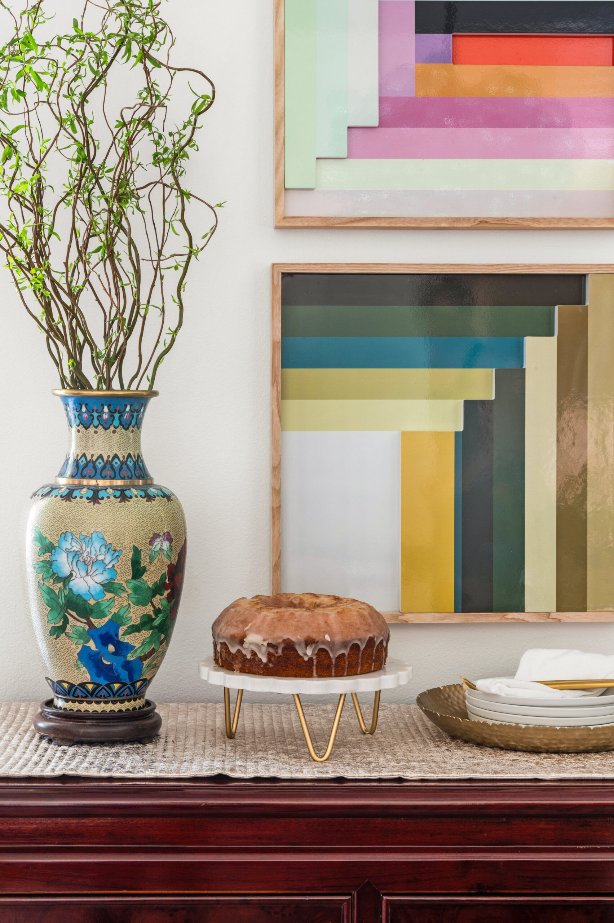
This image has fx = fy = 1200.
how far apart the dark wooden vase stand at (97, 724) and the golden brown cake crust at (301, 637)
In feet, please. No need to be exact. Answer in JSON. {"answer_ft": 1}
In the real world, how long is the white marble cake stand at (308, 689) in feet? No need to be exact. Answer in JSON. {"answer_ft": 1}
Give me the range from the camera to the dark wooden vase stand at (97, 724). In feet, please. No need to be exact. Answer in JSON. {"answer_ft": 6}
